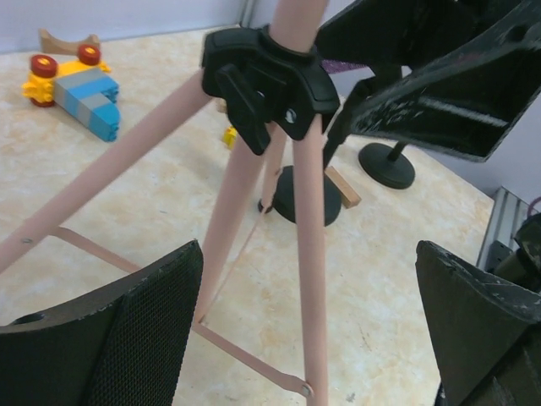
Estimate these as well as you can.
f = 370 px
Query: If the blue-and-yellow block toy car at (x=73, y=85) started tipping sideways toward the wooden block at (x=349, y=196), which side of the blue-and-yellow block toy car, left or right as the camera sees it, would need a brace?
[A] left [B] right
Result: [B]
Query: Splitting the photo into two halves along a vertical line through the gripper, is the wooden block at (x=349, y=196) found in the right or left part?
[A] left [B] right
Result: [B]
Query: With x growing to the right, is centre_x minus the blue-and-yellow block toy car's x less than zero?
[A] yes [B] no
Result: [B]
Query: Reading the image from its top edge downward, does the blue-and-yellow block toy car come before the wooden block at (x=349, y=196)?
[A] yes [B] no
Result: [A]
